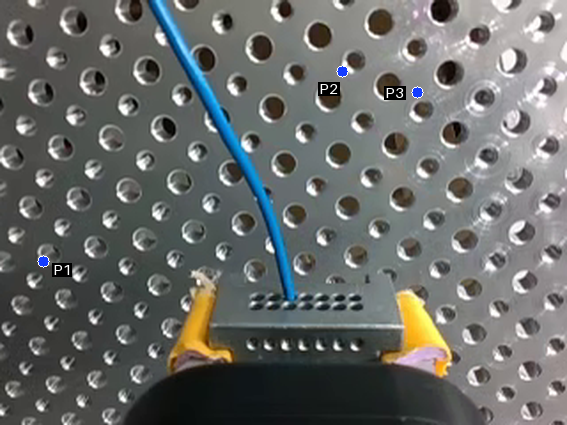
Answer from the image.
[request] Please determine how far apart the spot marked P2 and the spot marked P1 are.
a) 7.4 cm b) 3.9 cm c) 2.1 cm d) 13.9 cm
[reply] d
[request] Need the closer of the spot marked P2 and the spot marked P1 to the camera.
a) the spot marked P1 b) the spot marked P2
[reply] b
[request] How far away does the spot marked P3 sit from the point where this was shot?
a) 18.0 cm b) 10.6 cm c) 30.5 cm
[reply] a
